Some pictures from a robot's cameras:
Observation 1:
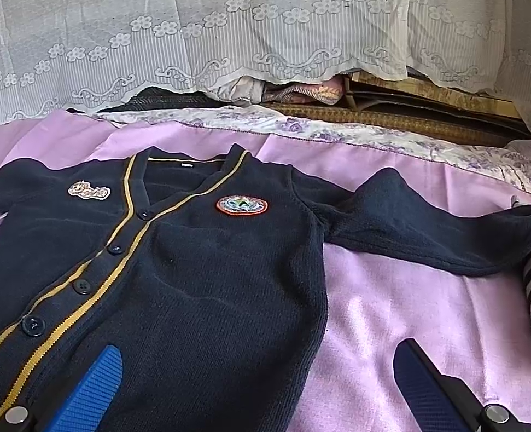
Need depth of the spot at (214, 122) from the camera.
54.4 centimetres.

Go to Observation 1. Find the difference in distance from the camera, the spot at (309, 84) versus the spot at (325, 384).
48.3 centimetres.

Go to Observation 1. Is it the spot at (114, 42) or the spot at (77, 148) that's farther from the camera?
The spot at (114, 42).

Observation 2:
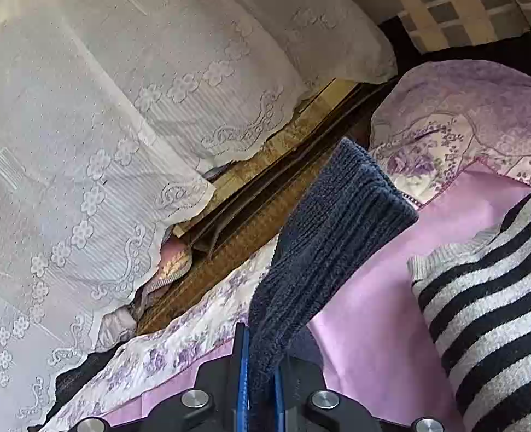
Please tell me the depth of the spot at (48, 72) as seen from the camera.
44.6 centimetres.

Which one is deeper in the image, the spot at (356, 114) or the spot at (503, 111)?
The spot at (356, 114).

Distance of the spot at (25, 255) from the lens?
51.1 centimetres.

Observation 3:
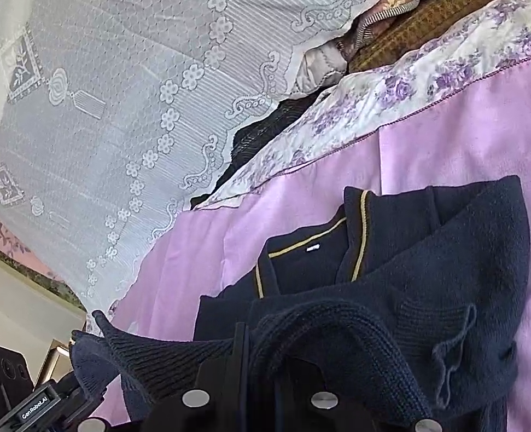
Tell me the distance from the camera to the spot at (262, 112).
59.6 centimetres.

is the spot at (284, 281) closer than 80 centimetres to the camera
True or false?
True.

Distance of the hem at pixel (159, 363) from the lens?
11.1 centimetres.

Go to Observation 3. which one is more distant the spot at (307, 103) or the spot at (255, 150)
The spot at (255, 150).

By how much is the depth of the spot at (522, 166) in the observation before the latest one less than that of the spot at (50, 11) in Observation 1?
32.0 centimetres.

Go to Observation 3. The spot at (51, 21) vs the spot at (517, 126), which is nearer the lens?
The spot at (517, 126).

